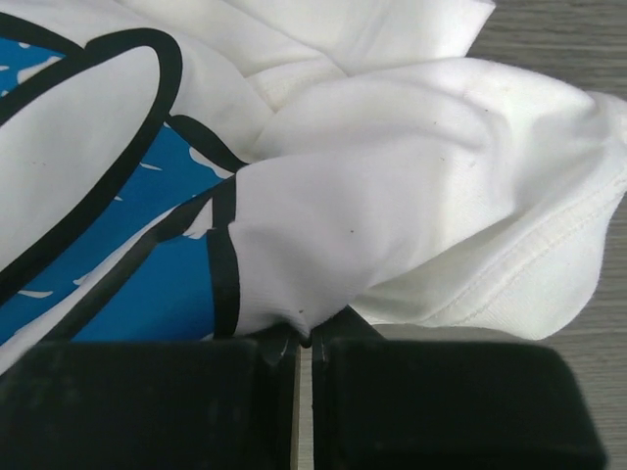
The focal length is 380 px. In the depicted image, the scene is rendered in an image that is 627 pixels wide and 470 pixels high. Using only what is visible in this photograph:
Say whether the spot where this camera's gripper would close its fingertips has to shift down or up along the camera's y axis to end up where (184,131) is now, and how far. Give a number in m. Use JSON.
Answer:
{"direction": "up", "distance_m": 0.053}

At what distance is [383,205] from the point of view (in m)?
0.12

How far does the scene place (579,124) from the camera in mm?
132

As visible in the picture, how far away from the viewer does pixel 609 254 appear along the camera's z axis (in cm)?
16.3

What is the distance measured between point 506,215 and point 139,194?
12.5 centimetres

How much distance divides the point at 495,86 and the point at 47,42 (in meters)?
0.15

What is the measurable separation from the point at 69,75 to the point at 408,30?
0.367ft

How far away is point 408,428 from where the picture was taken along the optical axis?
3.0 centimetres

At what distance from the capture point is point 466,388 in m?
0.03

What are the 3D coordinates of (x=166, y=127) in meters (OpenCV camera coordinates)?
(-0.050, -0.036, 0.128)

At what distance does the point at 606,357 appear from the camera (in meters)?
0.18

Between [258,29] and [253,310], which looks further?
[258,29]

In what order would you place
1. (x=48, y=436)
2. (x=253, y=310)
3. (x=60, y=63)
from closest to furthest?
(x=48, y=436), (x=253, y=310), (x=60, y=63)

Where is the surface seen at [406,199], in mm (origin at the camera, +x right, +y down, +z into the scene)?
(28, -11, 119)

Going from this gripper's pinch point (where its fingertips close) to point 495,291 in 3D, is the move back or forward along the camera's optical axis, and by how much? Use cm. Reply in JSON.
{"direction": "back", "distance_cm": 2.0}

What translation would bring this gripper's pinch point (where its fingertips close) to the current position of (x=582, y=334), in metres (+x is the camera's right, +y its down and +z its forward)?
(0.125, 0.028, 0.024)

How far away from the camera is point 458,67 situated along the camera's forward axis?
0.13 meters

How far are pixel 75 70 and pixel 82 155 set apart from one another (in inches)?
1.06

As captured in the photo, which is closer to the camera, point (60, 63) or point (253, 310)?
point (253, 310)

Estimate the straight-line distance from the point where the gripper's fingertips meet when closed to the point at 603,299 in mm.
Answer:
133

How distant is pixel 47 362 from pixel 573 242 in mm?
149

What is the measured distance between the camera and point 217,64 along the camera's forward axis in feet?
0.42

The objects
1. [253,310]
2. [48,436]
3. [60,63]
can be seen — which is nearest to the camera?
[48,436]

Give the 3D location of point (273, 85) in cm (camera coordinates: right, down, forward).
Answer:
(-1.4, -5.2, 13.2)

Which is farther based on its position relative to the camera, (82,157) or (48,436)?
(82,157)

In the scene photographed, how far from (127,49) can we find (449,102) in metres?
0.11

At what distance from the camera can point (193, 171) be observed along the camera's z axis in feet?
0.42
